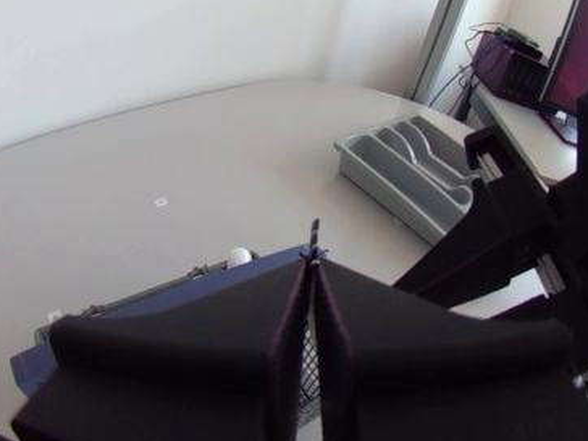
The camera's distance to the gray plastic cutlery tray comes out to 63 cm.
